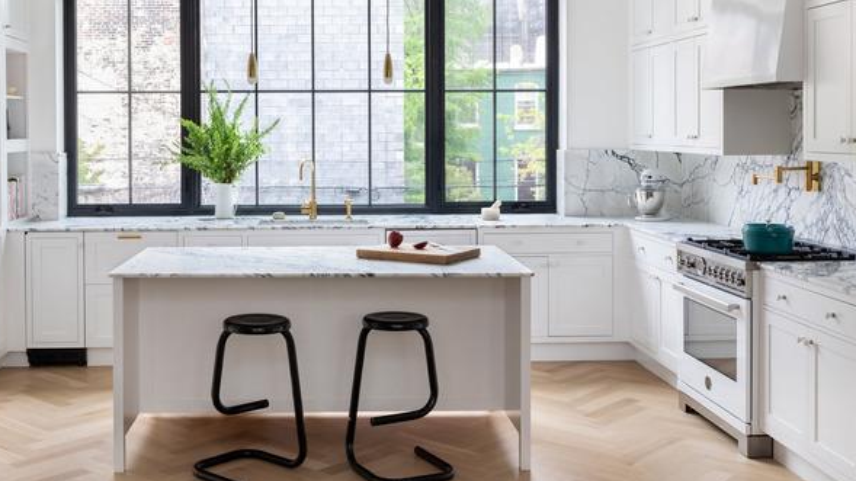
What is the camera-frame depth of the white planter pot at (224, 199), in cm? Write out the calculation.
Opposite edges: (224, 183), (224, 219)
Real size parallel to the image plane ~ 25.1 cm
Size in pixels = 219 - 183 = 36 px
Focal length ~ 840 px
Depth = focal length * real size / size in pixels = 840 * 25.1 / 36 = 585.7 cm
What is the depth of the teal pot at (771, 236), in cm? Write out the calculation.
Opposite edges: (742, 238), (794, 239)
Real size parallel to the image plane ~ 24.2 cm
Size in pixels = sqrt((794 - 742)**2 + (239 - 238)**2) = 52 px
Depth = focal length * real size / size in pixels = 840 * 24.2 / 52 = 390.9 cm
